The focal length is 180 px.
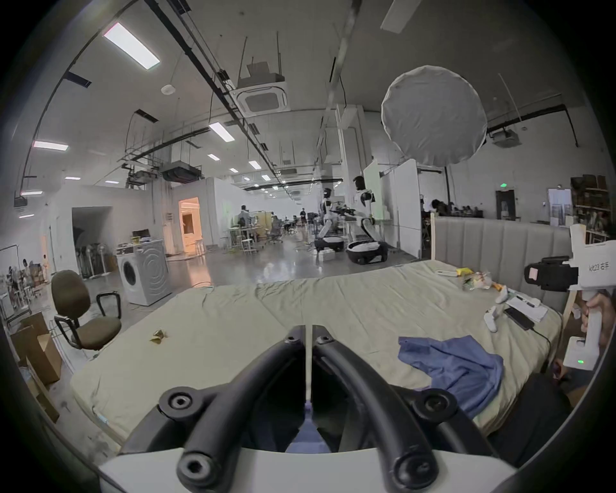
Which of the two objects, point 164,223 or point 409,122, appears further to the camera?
point 164,223

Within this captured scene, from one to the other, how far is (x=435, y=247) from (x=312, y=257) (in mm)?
3148

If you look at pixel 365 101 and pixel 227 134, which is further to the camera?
pixel 365 101

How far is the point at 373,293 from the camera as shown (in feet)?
2.907

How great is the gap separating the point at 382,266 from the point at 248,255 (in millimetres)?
3734

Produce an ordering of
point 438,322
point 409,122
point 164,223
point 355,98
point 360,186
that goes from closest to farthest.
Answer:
point 438,322 → point 409,122 → point 360,186 → point 355,98 → point 164,223

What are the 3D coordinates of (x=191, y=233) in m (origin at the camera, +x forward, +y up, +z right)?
(6.670, 0.593, -4.904)

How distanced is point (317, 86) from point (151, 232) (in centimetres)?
812.4

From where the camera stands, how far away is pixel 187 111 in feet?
13.322

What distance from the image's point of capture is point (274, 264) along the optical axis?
152.16 inches

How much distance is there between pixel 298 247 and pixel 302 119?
205.36 inches

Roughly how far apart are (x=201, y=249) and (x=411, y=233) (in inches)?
270.16

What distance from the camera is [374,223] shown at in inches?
125.10

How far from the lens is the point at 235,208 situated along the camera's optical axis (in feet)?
24.549

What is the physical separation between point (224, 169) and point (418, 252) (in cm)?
797.8

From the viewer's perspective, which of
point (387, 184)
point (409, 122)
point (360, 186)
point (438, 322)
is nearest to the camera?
point (438, 322)

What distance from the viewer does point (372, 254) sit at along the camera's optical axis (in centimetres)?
300.8

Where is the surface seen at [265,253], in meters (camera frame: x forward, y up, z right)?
(5.303, -0.171, -1.268)

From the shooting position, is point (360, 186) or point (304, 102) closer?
point (360, 186)

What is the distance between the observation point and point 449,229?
41.61 inches

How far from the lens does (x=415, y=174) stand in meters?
2.499

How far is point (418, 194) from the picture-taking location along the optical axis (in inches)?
100.26

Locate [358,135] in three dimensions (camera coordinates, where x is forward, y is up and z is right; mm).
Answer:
(5685, 4045, 1832)
